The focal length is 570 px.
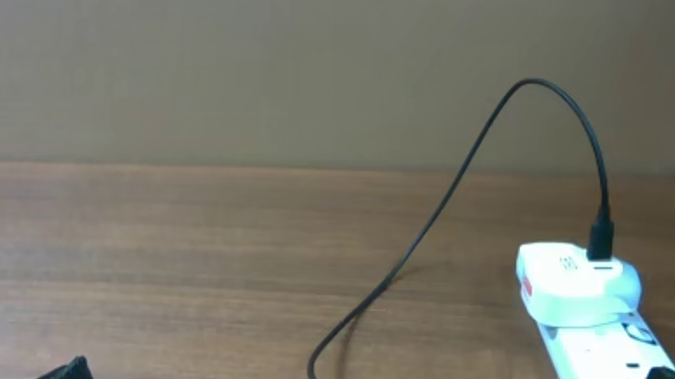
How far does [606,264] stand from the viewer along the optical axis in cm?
34.6

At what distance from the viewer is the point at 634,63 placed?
55.4 cm

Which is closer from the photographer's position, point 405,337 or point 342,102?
point 405,337

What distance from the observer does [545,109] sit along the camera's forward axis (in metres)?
0.586

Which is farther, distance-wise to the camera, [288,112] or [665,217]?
[288,112]

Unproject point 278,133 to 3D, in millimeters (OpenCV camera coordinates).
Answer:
(-65, -62, 632)

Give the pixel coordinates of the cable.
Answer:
[407,259]

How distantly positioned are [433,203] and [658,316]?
0.227 metres

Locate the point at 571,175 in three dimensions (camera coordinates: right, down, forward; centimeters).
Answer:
(25.5, -1.5, 60.3)

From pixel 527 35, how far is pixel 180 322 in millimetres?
417

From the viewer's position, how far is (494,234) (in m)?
0.498

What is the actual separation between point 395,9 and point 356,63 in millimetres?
67

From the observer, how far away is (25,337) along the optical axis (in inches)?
15.54

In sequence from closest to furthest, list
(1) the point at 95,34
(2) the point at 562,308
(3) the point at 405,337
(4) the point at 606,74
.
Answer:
1. (2) the point at 562,308
2. (3) the point at 405,337
3. (4) the point at 606,74
4. (1) the point at 95,34

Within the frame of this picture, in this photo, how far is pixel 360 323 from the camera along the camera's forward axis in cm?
39.5

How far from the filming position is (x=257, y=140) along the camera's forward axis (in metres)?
0.638

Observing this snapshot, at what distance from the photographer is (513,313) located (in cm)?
39.9

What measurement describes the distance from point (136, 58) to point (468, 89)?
1.157 feet
